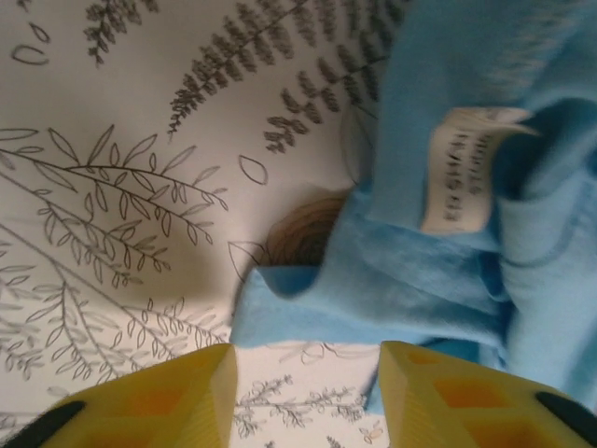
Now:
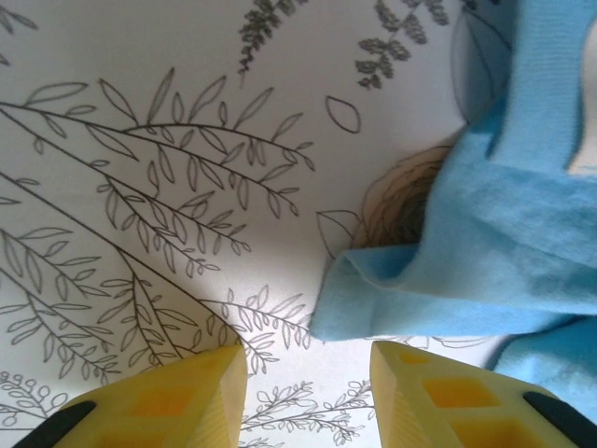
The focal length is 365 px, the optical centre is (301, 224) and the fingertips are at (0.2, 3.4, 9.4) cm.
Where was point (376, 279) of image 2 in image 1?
[282, 294]
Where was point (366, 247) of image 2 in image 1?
[274, 266]
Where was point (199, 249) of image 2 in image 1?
[125, 265]
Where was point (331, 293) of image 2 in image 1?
[246, 303]
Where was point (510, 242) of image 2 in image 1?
[391, 279]
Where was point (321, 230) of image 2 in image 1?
[231, 256]
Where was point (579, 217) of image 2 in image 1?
[444, 261]
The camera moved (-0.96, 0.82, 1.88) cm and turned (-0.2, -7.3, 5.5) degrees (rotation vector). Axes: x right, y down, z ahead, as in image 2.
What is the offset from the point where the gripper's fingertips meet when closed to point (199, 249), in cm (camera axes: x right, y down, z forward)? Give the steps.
In image 1: (125, 265)
Lens distortion: small
Without the rotation = (125, 265) rotated by (0.2, 7.3, -5.5) degrees = (184, 275)
Disparity in y = 275 - 249 = 26 px
Pixels from centre = 275 - 224 = 51 px
Depth = (focal length * move down - pixels from centre * move ahead) / disparity = (365 * 0.82 - 51 * 1.88) / 26 = (299.3 - 95.88) / 26 = 203.42 / 26 = 7.8 cm
Right of the camera = (x - centre x) * depth / focal length = (199 - 301) * 7.8 / 365 = -2.2 cm
Down from the camera = (y - centre y) * depth / focal length = (249 - 224) * 7.8 / 365 = 0.5 cm
Offset = (right, down, depth) - fingertips = (-2.2, 0.5, 7.8) - (0.2, 3.4, 9.4) = (-2.4, -2.9, -1.6) cm
Would the fingertips close on that exact spot? no
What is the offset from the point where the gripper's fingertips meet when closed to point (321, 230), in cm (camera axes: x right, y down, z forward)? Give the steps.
In image 1: (231, 256)
Lens distortion: small
Without the rotation = (231, 256) rotated by (0.2, 7.3, -5.5) degrees = (282, 258)
Disparity in x = 282 - 321 = -39 px
Pixels from centre = 282 - 301 = -19 px
Depth = (focal length * move right - pixels from centre * move ahead) / disparity = (365 * (-0.96) - (-19) * 1.88) / (-39) = (-350.4 - (-35.72)) / (-39) = -314.68 / (-39) = 8.1 cm
Right of the camera = (x - centre x) * depth / focal length = (321 - 301) * 8.1 / 365 = 0.4 cm
Down from the camera = (y - centre y) * depth / focal length = (230 - 224) * 8.1 / 365 = 0.1 cm
Offset = (right, down, depth) - fingertips = (0.4, 0.1, 8.1) - (0.2, 3.4, 9.4) = (0.2, -3.3, -1.3) cm
Would the fingertips close on that exact spot? no
